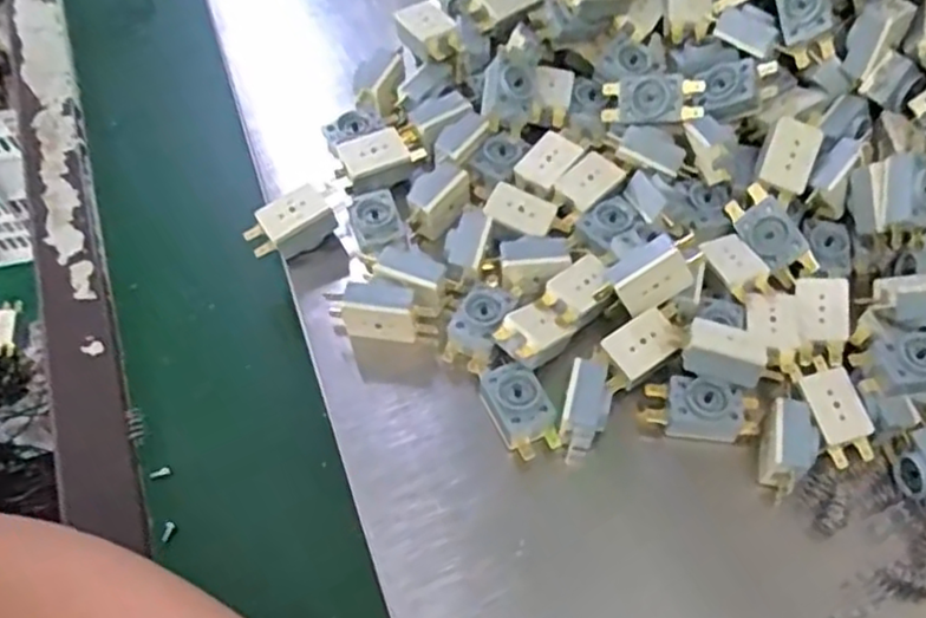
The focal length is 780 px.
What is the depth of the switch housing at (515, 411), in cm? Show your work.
Endpoints: (502, 364), (551, 450)
Real size ≈ 4.9 cm
Size in the image = √((551 − 502)² + (450 − 364)²) = 99 px
Distance from the camera = focal length × real size ÷ size in the image = 780 × 4.9 ÷ 99 = 38.6 cm
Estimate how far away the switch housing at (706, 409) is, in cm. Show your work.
Endpoints: (645, 399), (755, 421)
Real size ≈ 5.7 cm
Size in the image = √((755 − 645)² + (421 − 399)²) = 112 px
Distance from the camera = focal length × real size ÷ size in the image = 780 × 5.7 ÷ 112 = 39.7 cm
